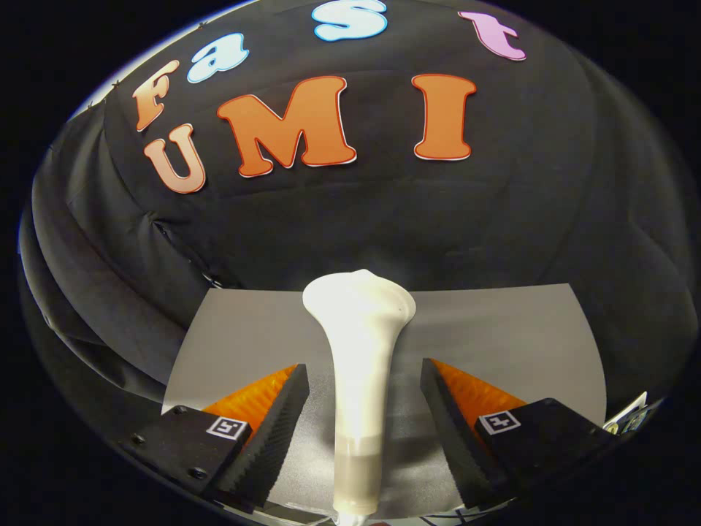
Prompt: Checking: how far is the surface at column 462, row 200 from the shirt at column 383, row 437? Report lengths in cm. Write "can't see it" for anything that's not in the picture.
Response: can't see it

Prompt: Compute the depth of the surface at column 522, row 140 in camera coordinates. Report lengths in cm.
Response: 47.4 centimetres

Prompt: Locate the black cloth wall with one point. Write "can't see it" for anything that's not in the picture.
Response: column 401, row 219

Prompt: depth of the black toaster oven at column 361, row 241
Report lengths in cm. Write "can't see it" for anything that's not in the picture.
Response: can't see it

